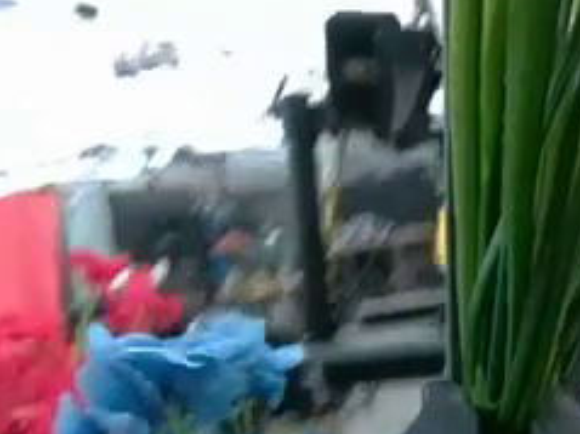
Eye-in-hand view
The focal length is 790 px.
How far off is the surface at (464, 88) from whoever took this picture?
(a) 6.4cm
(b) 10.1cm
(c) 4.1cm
b

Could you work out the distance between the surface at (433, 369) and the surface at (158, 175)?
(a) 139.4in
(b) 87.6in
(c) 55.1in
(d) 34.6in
a

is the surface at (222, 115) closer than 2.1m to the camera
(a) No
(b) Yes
a

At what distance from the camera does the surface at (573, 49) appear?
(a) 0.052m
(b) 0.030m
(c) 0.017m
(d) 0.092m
d

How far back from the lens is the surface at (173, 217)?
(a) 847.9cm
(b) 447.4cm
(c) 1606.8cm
b

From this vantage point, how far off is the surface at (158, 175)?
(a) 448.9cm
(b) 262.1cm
a

